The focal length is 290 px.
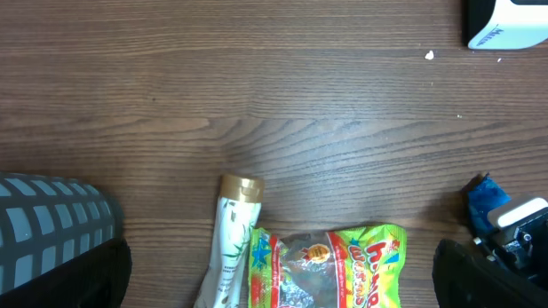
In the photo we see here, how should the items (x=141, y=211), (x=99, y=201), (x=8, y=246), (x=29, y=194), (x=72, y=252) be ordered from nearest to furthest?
(x=8, y=246) → (x=29, y=194) → (x=72, y=252) → (x=99, y=201) → (x=141, y=211)

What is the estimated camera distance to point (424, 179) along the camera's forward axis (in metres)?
0.351

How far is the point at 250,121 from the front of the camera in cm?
35.6

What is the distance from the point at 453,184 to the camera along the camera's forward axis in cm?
35.0

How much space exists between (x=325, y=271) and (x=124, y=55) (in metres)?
0.351

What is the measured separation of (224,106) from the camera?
35.7cm

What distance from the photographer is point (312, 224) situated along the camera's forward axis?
349 mm

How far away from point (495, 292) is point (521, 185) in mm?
390

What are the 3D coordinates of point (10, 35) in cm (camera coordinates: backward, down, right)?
(-36.4, -14.8, -33.1)

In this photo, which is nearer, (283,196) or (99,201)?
(99,201)

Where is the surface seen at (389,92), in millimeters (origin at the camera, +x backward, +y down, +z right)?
(-357, -77, 145)

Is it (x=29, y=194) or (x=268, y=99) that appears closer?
(x=29, y=194)

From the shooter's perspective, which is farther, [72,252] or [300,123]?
[300,123]

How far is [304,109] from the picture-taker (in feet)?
1.170

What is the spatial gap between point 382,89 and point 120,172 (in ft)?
1.113

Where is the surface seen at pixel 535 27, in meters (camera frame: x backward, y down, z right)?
(-0.312, -0.140, 0.291)

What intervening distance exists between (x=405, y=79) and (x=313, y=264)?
0.820 feet

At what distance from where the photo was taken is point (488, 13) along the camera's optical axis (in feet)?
1.018

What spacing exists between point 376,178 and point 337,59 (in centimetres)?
15.6

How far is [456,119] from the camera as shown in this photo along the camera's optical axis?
1.164 feet

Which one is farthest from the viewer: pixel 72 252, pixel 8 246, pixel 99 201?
pixel 99 201

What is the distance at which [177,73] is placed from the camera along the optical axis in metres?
0.360

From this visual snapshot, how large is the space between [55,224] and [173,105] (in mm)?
183
